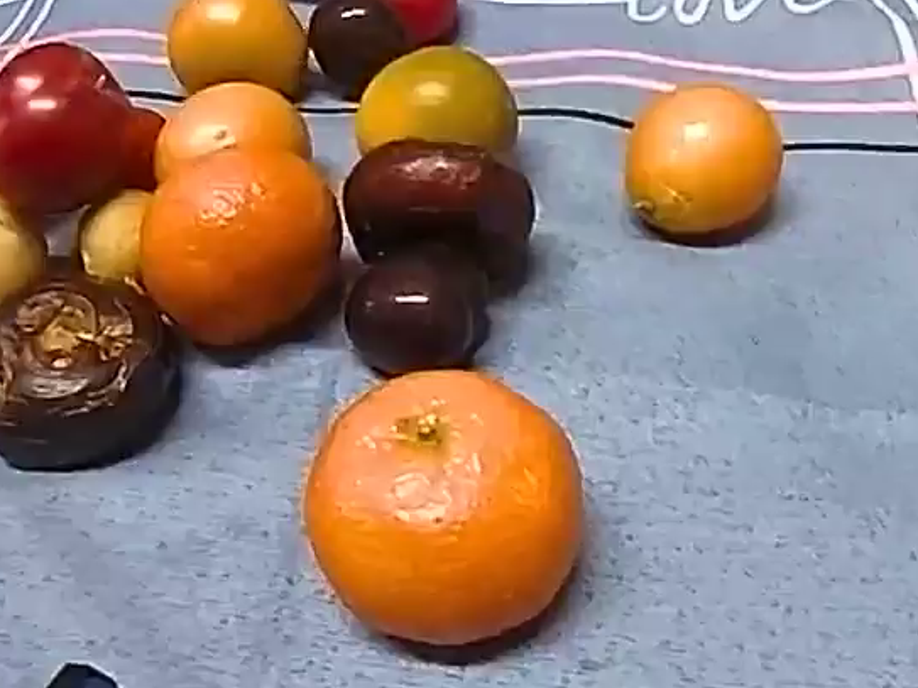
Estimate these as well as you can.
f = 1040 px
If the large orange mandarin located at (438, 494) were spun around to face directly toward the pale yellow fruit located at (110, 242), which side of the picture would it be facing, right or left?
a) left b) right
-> a)
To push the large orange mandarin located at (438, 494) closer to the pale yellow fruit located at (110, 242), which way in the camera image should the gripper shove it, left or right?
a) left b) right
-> a)
